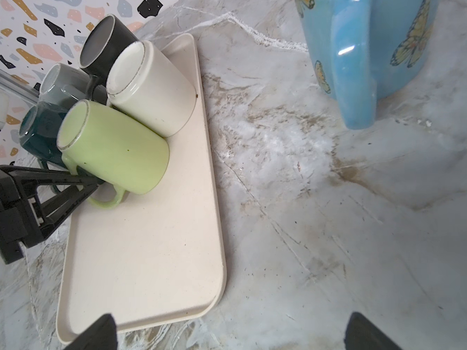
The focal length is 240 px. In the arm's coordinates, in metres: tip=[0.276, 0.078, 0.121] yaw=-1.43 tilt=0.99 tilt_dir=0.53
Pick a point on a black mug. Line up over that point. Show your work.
Black mug: pixel (109, 38)
Spot straight below the gripper: (304, 317)
Gap right in the picture ≈ -0.177 m
Gap up in the picture ≈ 0.289 m
Picture right, in the arm's axes = (cos(yaw), sin(yaw)) = (cos(-1.43), sin(-1.43)) = (0.140, -0.990)
Picture up, in the arm's axes = (-sin(yaw), cos(yaw)) = (0.990, 0.140)
Move = gap right * picture right + gap up * picture up = -0.177 * (0.140, -0.990) + 0.289 * (0.990, 0.140) = (0.261, 0.216) m
Goal = tip + move = (0.276, 0.078) + (0.261, 0.216) = (0.537, 0.294) m
Distance to move = sqrt(0.261^2 + 0.216^2) = 0.339 m
Lined up before moving (within 0.02 m)? 0.339 >= 0.02, so no
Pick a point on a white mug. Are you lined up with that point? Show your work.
White mug: pixel (149, 90)
Spot straight below the gripper: (304, 317)
Gap right in the picture ≈ -0.129 m
Gap up in the picture ≈ 0.214 m
Picture right, in the arm's axes = (cos(yaw), sin(yaw)) = (cos(-1.43), sin(-1.43)) = (0.140, -0.990)
Picture up, in the arm's axes = (-sin(yaw), cos(yaw)) = (0.990, 0.140)
Move = gap right * picture right + gap up * picture up = -0.129 * (0.140, -0.990) + 0.214 * (0.990, 0.140) = (0.194, 0.158) m
Goal = tip + move = (0.276, 0.078) + (0.194, 0.158) = (0.470, 0.236) m
Distance to move = sqrt(0.194^2 + 0.158^2) = 0.250 m
Lined up (within 0.02 m)? 0.250 >= 0.02, so no
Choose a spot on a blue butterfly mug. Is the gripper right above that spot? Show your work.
Blue butterfly mug: pixel (366, 23)
Spot straight below the gripper: (304, 317)
Gap right in the picture ≈ 0.073 m
Gap up in the picture ≈ 0.129 m
Picture right, in the arm's axes = (cos(yaw), sin(yaw)) = (cos(-1.43), sin(-1.43)) = (0.140, -0.990)
Picture up, in the arm's axes = (-sin(yaw), cos(yaw)) = (0.990, 0.140)
Move = gap right * picture right + gap up * picture up = 0.073 * (0.140, -0.990) + 0.129 * (0.990, 0.140) = (0.138, -0.054) m
Goal = tip + move = (0.276, 0.078) + (0.138, -0.054) = (0.414, 0.024) m
Distance to move = sqrt(0.138^2 + (-0.054)^2) = 0.148 m
Lined up (within 0.02 m)? 0.148 >= 0.02, so no
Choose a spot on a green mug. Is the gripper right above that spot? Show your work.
Green mug: pixel (107, 144)
Spot straight below the gripper: (304, 317)
Gap right in the picture ≈ -0.175 m
Gap up in the picture ≈ 0.157 m
Picture right, in the arm's axes = (cos(yaw), sin(yaw)) = (cos(-1.43), sin(-1.43)) = (0.140, -0.990)
Picture up, in the arm's axes = (-sin(yaw), cos(yaw)) = (0.990, 0.140)
Move = gap right * picture right + gap up * picture up = -0.175 * (0.140, -0.990) + 0.157 * (0.990, 0.140) = (0.131, 0.195) m
Goal = tip + move = (0.276, 0.078) + (0.131, 0.195) = (0.407, 0.273) m
Distance to move = sqrt(0.131^2 + 0.195^2) = 0.235 m
Lined up (within 0.02 m)? 0.235 >= 0.02, so no
